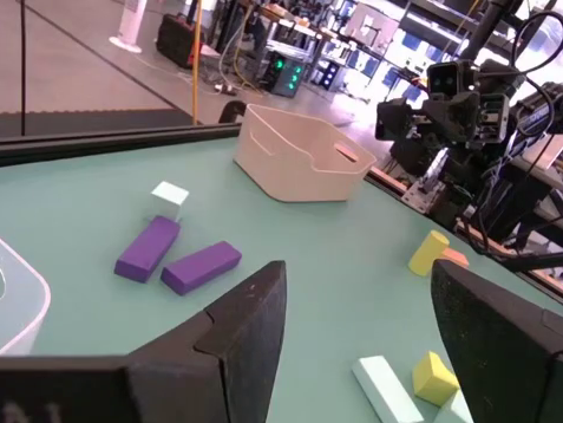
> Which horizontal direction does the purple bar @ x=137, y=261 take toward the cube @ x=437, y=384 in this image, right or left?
right
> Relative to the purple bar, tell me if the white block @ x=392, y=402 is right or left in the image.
right
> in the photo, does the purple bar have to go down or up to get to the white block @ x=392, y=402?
down
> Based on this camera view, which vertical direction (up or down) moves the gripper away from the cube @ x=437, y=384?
up
